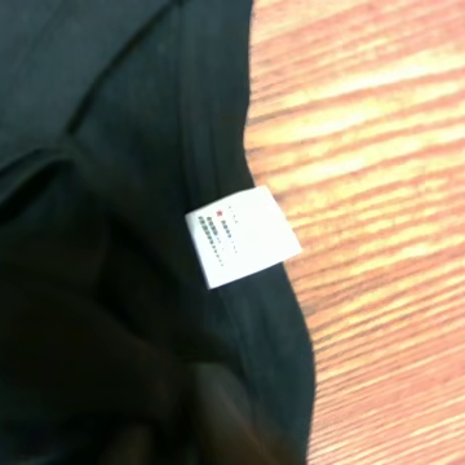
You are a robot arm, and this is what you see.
Between the black cloth located at (x=3, y=136) and the white tag located at (x=244, y=239), what's the distance, in mm?
Around 88 mm.
How much jaw opening does the white tag located at (x=244, y=239) require, in mm?
Around 35 mm.
How far does the black cloth located at (x=3, y=136) lie from the point of view of this shot, in mm?
Around 136 mm.
